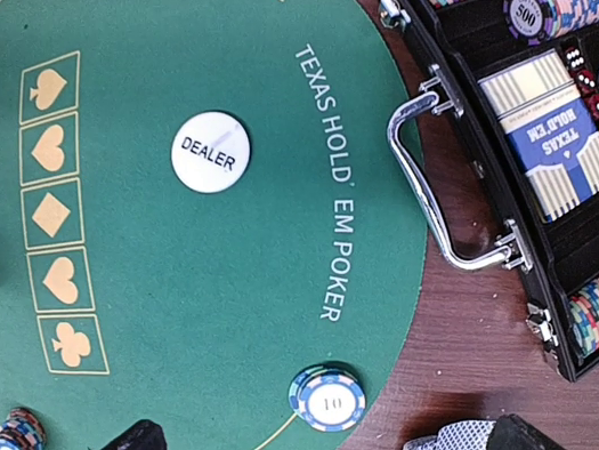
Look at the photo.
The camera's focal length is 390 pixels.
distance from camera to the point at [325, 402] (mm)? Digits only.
213

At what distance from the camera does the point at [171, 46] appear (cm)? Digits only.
22.1

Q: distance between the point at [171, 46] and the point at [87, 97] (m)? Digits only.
0.067

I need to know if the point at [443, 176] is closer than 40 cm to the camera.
yep

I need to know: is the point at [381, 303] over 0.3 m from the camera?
nope

